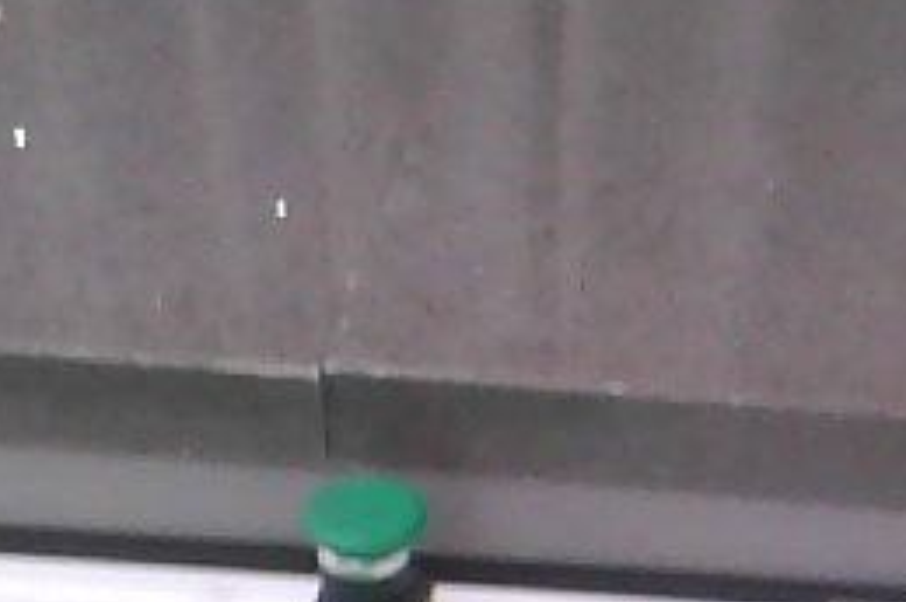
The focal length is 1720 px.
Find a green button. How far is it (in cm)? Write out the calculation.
Pixel: (358, 516)
Edge pixels: (302, 518), (425, 518)
Apparent size = 425 − 302 = 123 px
Physical size ≈ 3.7 cm
Depth = focal length × physical size ÷ apparent size = 1720 × 3.7 ÷ 123 = 51.7 cm
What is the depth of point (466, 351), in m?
0.573
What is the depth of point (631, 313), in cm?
60.2
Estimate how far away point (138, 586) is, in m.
0.611
